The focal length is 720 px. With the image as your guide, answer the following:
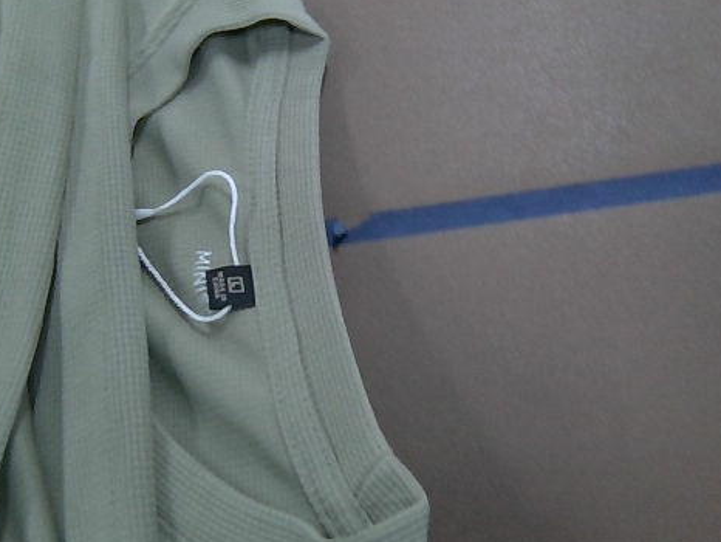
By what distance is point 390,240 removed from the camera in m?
0.234

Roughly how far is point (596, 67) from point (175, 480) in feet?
0.624

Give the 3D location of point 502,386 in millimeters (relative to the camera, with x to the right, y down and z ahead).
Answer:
(43, 35, 215)

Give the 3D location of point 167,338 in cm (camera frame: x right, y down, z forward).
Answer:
(-6.0, 2.1, 22.2)

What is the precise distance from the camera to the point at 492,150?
24.1cm

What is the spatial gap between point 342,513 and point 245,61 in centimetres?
16.0

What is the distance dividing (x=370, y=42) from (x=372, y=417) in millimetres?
137

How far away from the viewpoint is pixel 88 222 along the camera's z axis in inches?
9.10

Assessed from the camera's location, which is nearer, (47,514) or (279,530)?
(279,530)

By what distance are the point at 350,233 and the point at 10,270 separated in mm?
111

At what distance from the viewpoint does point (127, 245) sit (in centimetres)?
22.2

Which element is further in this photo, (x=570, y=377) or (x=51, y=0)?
(x=51, y=0)

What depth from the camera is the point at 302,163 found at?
0.239 meters

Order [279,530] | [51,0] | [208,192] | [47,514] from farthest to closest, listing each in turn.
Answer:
1. [51,0]
2. [208,192]
3. [47,514]
4. [279,530]

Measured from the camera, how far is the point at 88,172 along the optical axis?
0.238 m

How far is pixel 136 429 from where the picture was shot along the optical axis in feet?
0.650

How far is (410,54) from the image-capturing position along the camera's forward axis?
0.841 ft

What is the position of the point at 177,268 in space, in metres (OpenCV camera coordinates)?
(-0.059, -0.001, 0.230)

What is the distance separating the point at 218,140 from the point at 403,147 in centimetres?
6.3

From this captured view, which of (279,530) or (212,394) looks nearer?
(279,530)

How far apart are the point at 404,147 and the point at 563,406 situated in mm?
99

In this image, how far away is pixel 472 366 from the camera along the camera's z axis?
21.8cm

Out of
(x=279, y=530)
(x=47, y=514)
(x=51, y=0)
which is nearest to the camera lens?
(x=279, y=530)
